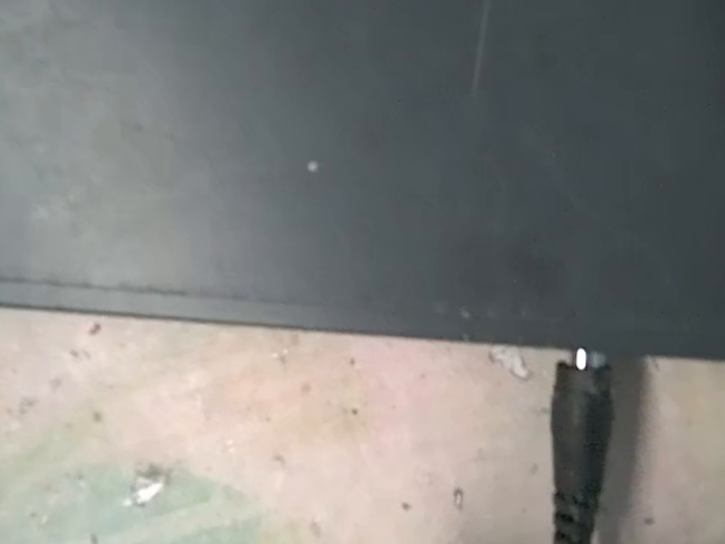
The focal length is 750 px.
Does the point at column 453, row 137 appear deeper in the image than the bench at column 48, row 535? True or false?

false

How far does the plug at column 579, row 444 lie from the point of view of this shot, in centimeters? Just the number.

11.3

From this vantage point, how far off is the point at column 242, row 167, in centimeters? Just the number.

10.7

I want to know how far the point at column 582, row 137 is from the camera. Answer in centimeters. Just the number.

9.9

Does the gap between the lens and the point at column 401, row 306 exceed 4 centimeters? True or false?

true

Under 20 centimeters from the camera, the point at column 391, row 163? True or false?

true

